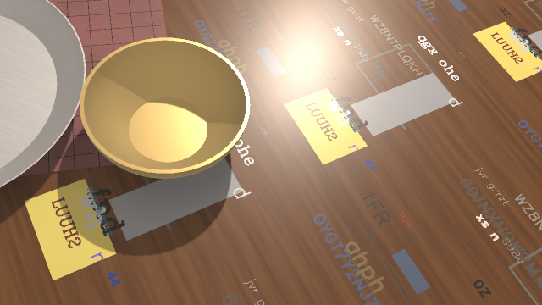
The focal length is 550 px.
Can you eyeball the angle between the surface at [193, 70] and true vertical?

40°.

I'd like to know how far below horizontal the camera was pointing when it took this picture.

58°.

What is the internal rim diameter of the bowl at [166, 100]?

125 mm.

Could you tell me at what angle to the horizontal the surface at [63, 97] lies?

35°.

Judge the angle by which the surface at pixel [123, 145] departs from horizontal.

37°.

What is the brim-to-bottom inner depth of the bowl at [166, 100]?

40 mm.

